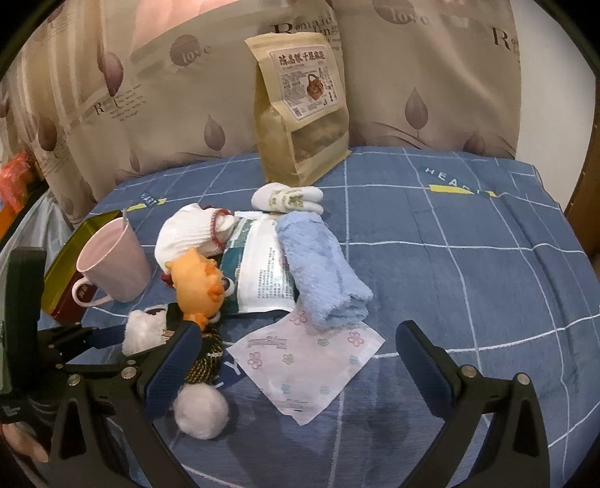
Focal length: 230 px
As for the blue blanket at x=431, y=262 and the snack bag, the farther away is the snack bag.
Of the pair the pink pompom and the beige curtain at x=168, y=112, the one farther out is the beige curtain.
For the flowered packet versus the blue checked bed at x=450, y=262, closer to the camera is the flowered packet.
The 3D distance between the blue blanket and the flowered packet at x=303, y=364 comes to 7 in.
The real-world length of the blue towel comes to approximately 4 in.
The blue towel appears at a camera distance of 7 in.
